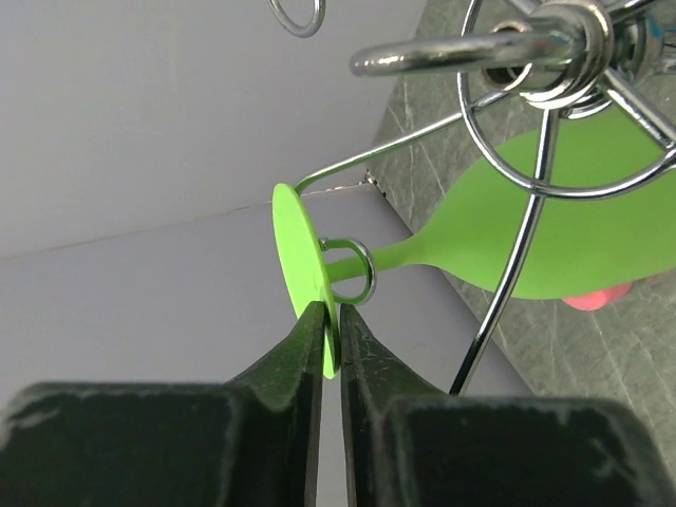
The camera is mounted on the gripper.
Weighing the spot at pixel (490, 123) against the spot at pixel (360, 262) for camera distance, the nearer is the spot at pixel (360, 262).
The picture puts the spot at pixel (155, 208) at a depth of 21.4 inches.
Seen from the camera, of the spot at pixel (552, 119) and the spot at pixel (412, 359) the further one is the spot at pixel (412, 359).
